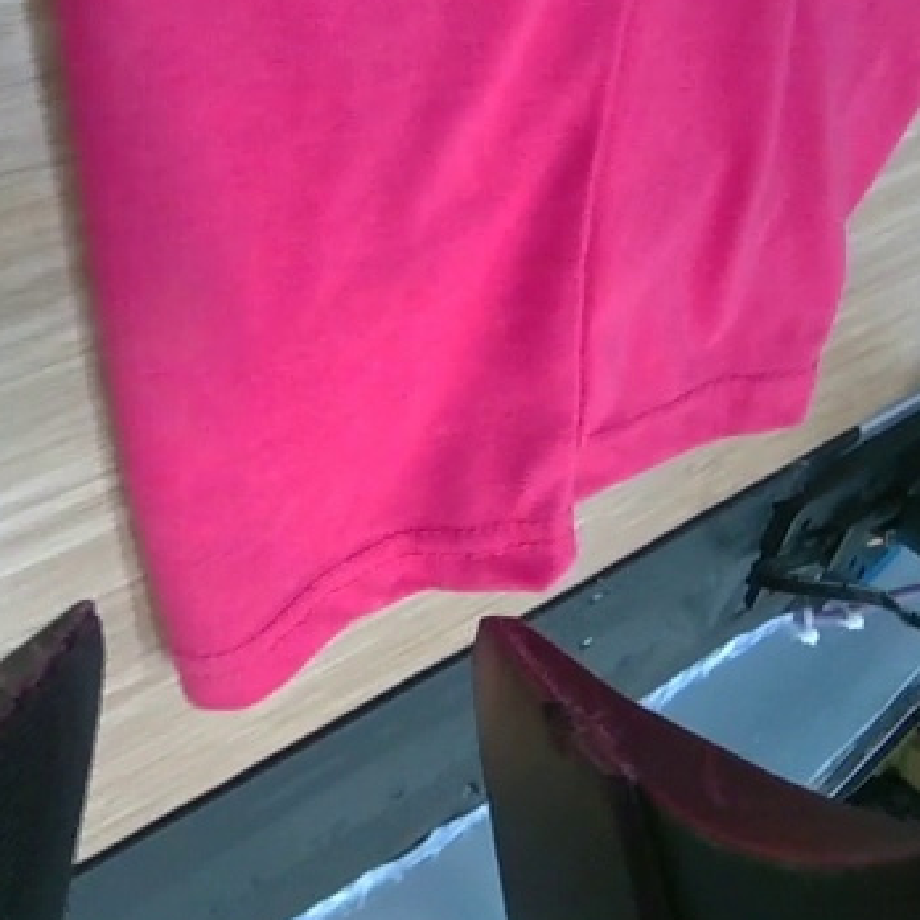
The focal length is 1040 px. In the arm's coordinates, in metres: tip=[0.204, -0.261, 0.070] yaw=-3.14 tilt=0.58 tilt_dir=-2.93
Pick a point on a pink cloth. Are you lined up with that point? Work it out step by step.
Pink cloth: at (482, 157)
Spot straight below the gripper: (126, 419)
Offset right in the picture ≈ 0.076 m
Offset up in the picture ≈ 0.030 m
Picture right, in the arm's axes = (cos(yaw), sin(yaw)) = (cos(-3.14), sin(-3.14)) = (-1.000, -0.002)
Picture up, in the arm's axes = (-sin(yaw), cos(yaw)) = (0.002, -1.000)
Move = offset right * picture right + offset up * picture up = 0.076 * (-1.000, -0.002) + 0.030 * (0.002, -1.000) = (-0.076, -0.030) m
Target = tip + move = (0.204, -0.261) + (-0.076, -0.030) = (0.128, -0.291) m
Distance to move = sqrt((-0.076)^2 + (-0.030)^2) = 0.082 m
Lined up (within 0.02 m)? 0.082 >= 0.02, so no
